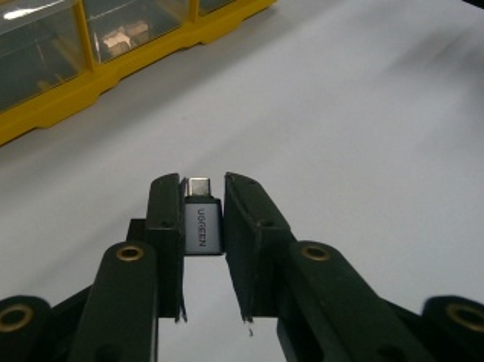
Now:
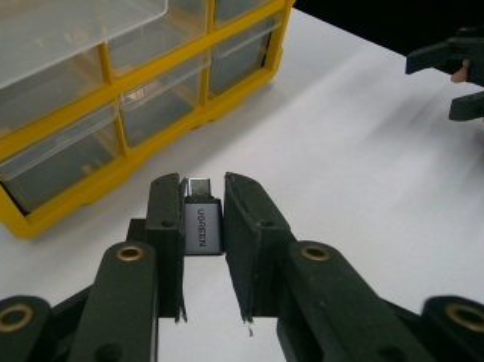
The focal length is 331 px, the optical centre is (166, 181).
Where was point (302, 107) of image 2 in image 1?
[310, 35]
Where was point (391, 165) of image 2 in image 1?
[413, 102]
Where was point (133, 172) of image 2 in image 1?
[103, 95]
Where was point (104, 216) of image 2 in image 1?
[62, 143]
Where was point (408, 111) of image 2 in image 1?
[435, 45]
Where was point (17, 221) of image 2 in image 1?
out of view
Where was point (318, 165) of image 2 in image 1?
[327, 98]
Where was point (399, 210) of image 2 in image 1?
[421, 152]
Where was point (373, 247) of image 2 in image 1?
[389, 191]
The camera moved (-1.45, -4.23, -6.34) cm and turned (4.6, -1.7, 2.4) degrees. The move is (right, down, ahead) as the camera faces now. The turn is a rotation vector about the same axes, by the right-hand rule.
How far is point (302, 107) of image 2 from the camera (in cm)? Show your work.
Same point in image 1: (310, 35)
Lens distortion: small
Corrected for the turn = (310, 35) rotated by (-4.6, 1.7, -2.4) degrees = (311, 58)
Disparity in y = 58 - 107 = -49 px
Pixels from centre = 58 - 181 = -123 px
Depth = (focal length * move down - pixels from centre * move ahead) / disparity = (331 * (-4.23) - (-123) * (-6.34)) / (-49) = (-1400.13 - 779.82) / (-49) = -2179.95 / (-49) = 44.5 cm
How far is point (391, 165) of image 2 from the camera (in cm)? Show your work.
Same point in image 1: (413, 102)
Lens distortion: small
Corrected for the turn = (413, 102) rotated by (-4.6, 1.7, -2.4) degrees = (421, 118)
Disparity in y = 118 - 165 = -47 px
Pixels from centre = 118 - 181 = -63 px
Depth = (focal length * move down - pixels from centre * move ahead) / disparity = (331 * (-4.23) - (-63) * (-6.34)) / (-47) = (-1400.13 - 399.42) / (-47) = -1799.55 / (-47) = 38.3 cm
